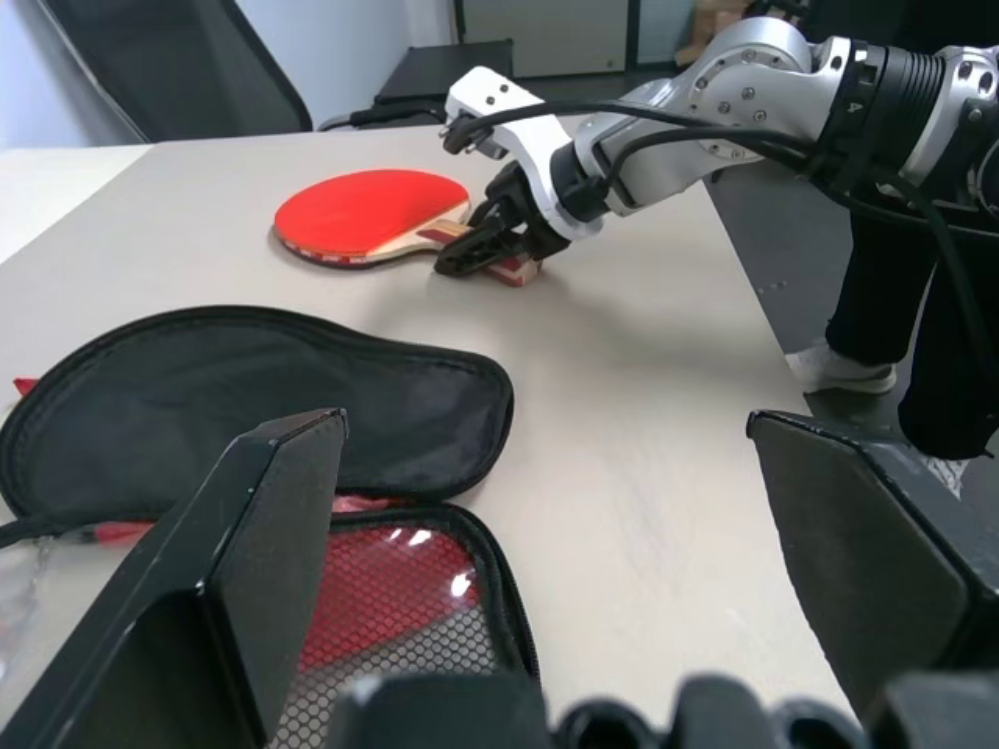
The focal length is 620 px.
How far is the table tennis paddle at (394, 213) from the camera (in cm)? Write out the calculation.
Physical size ≈ 15.3 cm
Endpoints: (276, 235), (468, 200)
Apparent size = √((468 − 276)² + (235 − 200)²) = 195 px
Distance from the camera = focal length × physical size ÷ apparent size = 620 × 15.3 ÷ 195 = 48.6 cm
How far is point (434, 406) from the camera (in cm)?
31.7
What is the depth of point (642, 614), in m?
0.230
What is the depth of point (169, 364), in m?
0.357
